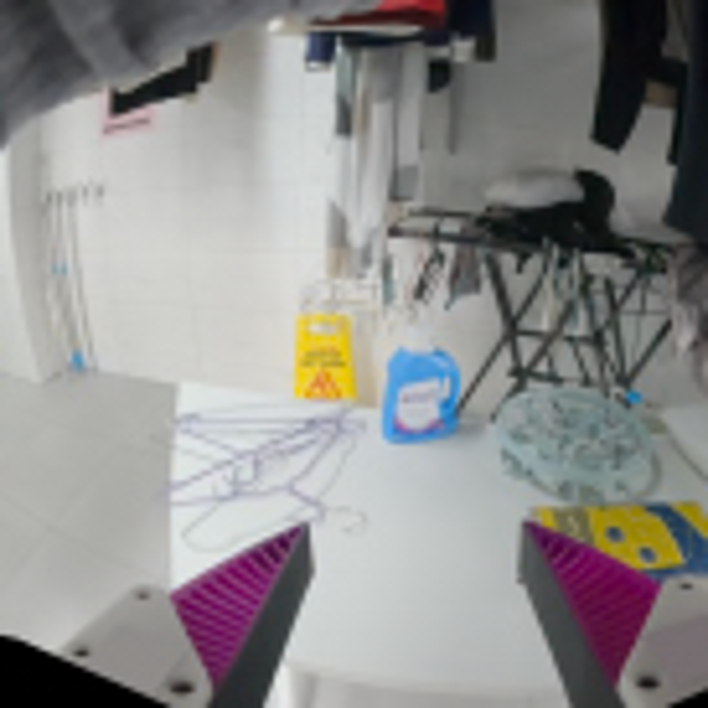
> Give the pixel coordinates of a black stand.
[565, 302]
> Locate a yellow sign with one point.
[333, 364]
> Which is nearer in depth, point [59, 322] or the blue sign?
Not found.
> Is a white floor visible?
Yes.
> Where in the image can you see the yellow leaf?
Not in view.
